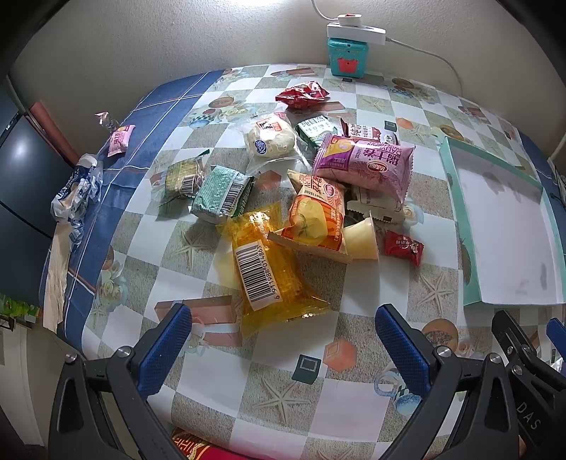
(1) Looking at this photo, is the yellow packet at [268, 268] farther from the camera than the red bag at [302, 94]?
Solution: No.
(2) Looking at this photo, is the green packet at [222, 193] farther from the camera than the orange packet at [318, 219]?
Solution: Yes.
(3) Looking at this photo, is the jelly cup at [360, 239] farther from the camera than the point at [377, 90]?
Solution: No.
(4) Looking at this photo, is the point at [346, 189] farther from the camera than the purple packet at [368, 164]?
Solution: Yes.
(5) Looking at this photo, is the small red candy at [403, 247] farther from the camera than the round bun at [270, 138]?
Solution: No.
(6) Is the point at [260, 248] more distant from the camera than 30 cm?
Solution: No.
